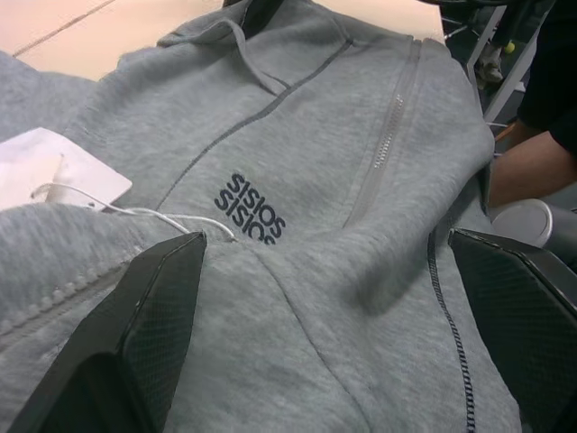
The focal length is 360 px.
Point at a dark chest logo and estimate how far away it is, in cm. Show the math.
Position in the image: (251, 207)
Opposite edges: (224, 185), (279, 239)
Size in the image = √((279 - 224)² + (239 - 185)²) = 77 px
Physical size ≈ 3.4 cm
Distance from the camera = focal length · physical size / size in the image = 360 · 3.4 / 77 = 15.9 cm
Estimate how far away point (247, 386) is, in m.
0.086
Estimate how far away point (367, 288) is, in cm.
11.4
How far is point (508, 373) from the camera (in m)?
0.074
